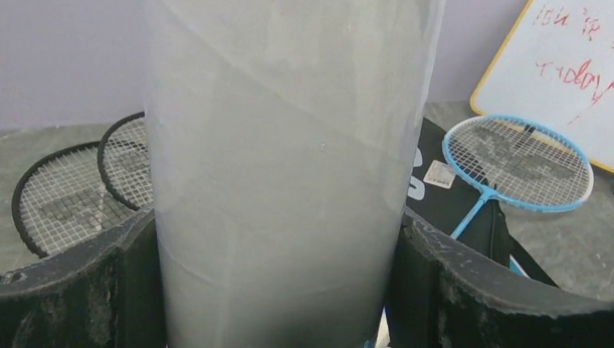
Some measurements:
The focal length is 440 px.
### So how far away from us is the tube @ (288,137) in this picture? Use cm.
7.2 centimeters

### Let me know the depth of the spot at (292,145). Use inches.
2.9 inches

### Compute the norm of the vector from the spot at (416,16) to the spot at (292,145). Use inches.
1.2 inches

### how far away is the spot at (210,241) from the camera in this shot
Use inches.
3.4 inches

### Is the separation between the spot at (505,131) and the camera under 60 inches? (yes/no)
yes

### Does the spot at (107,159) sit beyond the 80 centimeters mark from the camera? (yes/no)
no

